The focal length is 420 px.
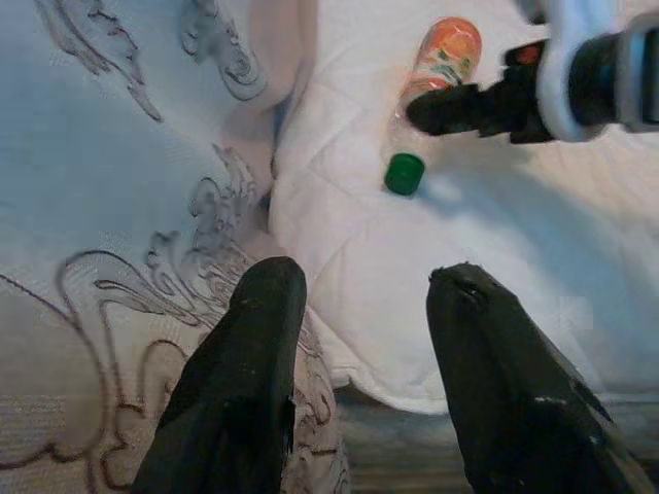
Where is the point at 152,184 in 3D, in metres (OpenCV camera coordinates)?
(-0.073, -0.027, 0.173)

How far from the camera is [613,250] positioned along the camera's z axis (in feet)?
1.00

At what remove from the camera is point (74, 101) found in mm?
137

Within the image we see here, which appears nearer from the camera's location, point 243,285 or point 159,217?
point 243,285

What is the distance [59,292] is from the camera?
11.8cm

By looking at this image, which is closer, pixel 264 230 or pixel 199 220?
pixel 199 220

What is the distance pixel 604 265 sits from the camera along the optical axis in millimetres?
303

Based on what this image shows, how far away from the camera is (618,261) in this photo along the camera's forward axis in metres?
0.30

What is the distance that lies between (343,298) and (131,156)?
7.14 inches

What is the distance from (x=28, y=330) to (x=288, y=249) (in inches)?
9.36

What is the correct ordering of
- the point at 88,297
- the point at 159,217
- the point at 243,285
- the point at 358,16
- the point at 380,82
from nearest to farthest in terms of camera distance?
the point at 243,285 → the point at 88,297 → the point at 159,217 → the point at 380,82 → the point at 358,16

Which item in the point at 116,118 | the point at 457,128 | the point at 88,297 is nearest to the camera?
the point at 88,297

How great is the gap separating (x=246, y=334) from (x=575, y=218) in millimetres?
319

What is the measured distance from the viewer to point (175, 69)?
8.09 inches

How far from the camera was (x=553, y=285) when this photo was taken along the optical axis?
30.0 cm

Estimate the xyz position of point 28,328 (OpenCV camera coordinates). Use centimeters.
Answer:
(-7.4, 1.9, 10.4)

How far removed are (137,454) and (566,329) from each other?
0.28 m

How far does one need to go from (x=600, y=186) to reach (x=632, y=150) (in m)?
0.05

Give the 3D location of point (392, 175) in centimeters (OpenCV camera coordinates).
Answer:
(4.9, -5.8, 33.1)

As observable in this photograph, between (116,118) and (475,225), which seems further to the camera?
(475,225)

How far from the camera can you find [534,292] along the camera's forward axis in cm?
29.8

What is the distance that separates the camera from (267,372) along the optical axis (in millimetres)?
66

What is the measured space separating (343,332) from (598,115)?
0.649 ft
